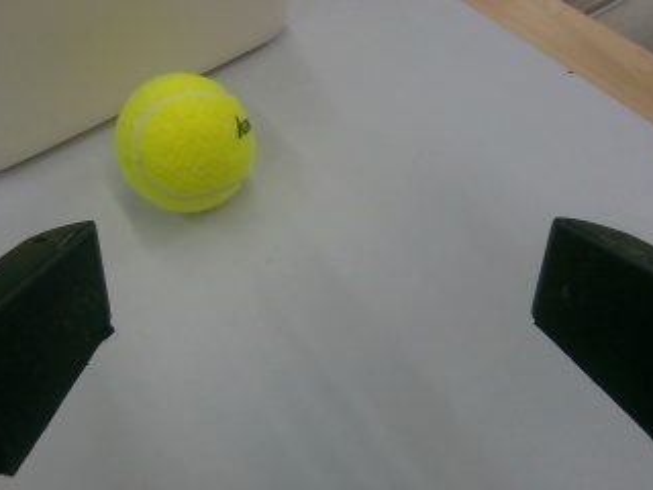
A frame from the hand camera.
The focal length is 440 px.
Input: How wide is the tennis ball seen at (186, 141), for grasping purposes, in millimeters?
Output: It's about 64 mm across.
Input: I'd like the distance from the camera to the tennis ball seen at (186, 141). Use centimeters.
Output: Approximately 19.1 cm.
